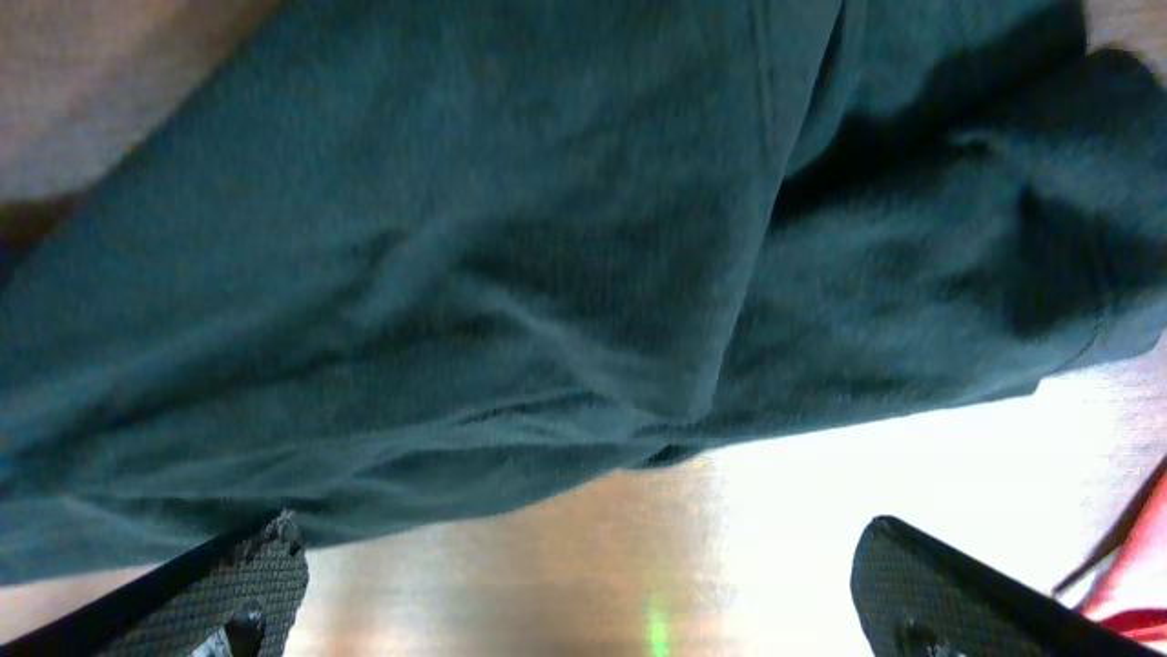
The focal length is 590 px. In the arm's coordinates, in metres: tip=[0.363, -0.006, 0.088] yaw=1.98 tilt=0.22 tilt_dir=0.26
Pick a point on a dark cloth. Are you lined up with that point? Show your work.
Dark cloth: at (524, 245)
Going straight down, the gripper lands at: (590, 259)
Offset right in the picture ~ -0.019 m
Offset up in the picture ~ 0.002 m
Picture right, in the arm's axes = (cos(yaw), sin(yaw)) = (cos(1.98), sin(1.98)) = (-0.398, 0.917)
Picture up, in the arm's axes = (-sin(yaw), cos(yaw)) = (-0.917, -0.398)
Move = offset right * picture right + offset up * picture up = -0.019 * (-0.398, 0.917) + 0.002 * (-0.917, -0.398) = (0.006, -0.018) m
New position = tip + move = (0.363, -0.006) + (0.006, -0.018) = (0.369, -0.024) m
Length of the move = sqrt(0.006**2 + (-0.018)**2) = 0.019 m
Lined up (within 0.02 m)? 0.019 < 0.02, so yes
